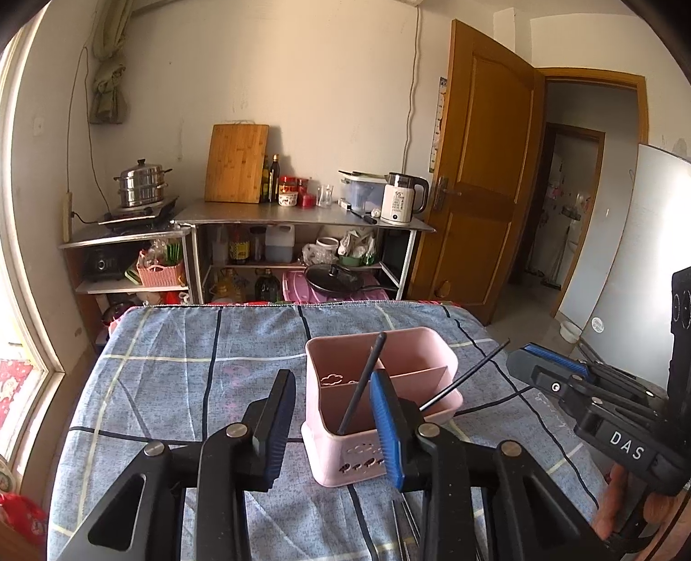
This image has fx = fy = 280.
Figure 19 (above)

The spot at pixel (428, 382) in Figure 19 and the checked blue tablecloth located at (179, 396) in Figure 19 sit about 32 cm from each other.
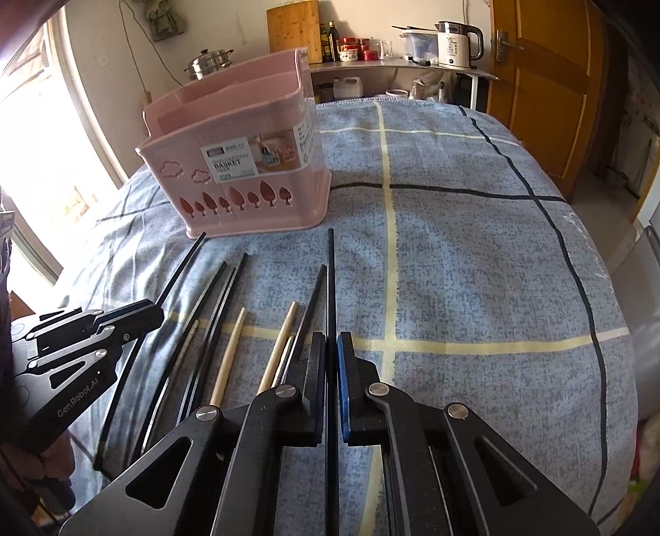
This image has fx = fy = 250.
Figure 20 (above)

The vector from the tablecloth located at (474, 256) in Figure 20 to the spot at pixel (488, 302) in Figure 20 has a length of 4 cm.
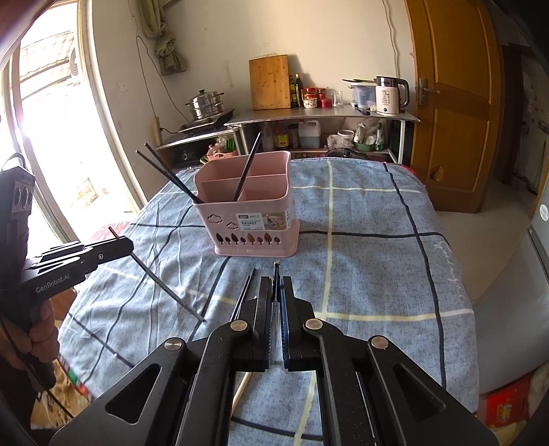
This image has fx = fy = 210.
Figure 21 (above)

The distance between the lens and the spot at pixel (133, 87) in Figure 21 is 102 cm.
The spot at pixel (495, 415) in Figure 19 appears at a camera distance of 35 cm.
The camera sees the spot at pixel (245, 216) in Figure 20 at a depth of 21 cm.
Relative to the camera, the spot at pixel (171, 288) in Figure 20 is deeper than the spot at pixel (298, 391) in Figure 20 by 11 cm.
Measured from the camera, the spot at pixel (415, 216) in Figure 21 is 34 cm away.
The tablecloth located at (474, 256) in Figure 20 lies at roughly 16 cm from the camera.
